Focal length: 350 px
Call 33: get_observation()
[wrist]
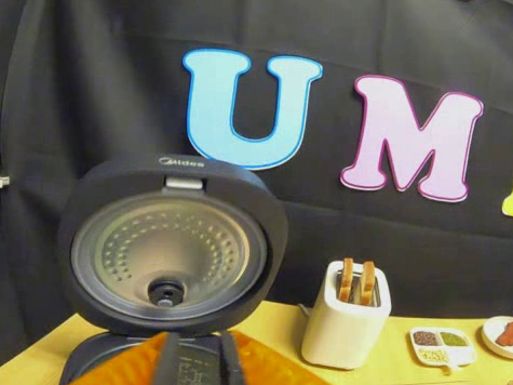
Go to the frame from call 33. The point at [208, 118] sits 79.9 centimetres from the camera.
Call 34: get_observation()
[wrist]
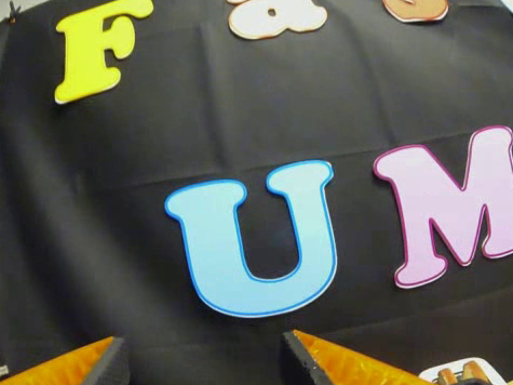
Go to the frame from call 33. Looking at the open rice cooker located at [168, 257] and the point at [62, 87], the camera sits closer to the open rice cooker located at [168, 257].
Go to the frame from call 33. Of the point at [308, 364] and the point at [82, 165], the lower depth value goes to the point at [308, 364].
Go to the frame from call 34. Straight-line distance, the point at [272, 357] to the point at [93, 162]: 59.0 centimetres.
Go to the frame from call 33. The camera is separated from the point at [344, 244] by 82.3 centimetres.
